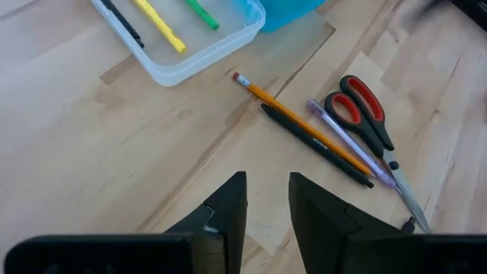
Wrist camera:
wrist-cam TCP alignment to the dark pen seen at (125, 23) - left by 13.1 cm, up by 8.1 cm
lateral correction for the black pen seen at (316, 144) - right
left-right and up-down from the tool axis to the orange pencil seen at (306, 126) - right by 5.5 cm, down by 2.3 cm
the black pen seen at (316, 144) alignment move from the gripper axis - right by 6.5 cm, down by 4.0 cm
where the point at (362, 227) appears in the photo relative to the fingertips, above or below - below
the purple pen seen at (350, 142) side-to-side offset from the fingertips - right by 10.8 cm
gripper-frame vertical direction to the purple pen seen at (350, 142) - down
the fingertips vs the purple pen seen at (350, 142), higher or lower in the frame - lower
